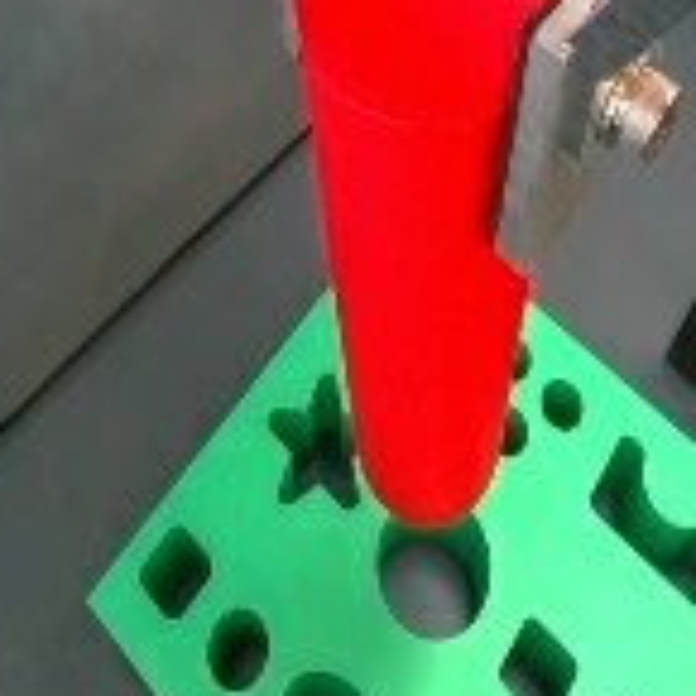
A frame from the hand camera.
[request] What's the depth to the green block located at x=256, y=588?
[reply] 34.6 cm
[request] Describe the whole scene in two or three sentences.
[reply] A green board with cutouts including a star, circles and rounded squares lies on a dark grey surface. A bright red peg comes down from the top of the frame with its tip at a large round hole, and a metal gripper part with a bolt is beside it on the right.
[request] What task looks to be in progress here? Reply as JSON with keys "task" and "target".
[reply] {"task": "peg insertion", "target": "round hole in the green board"}
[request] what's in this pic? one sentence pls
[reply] A red rounded peg is held by a metal gripper above a green board with variously shaped holes cut into it.
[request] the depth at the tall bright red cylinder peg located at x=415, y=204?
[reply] 13.9 cm
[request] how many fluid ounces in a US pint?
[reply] A US pint is 16 US fluid ounces.
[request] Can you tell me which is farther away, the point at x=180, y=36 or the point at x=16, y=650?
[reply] The point at x=180, y=36
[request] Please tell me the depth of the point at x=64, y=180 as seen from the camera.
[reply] 42.2 cm
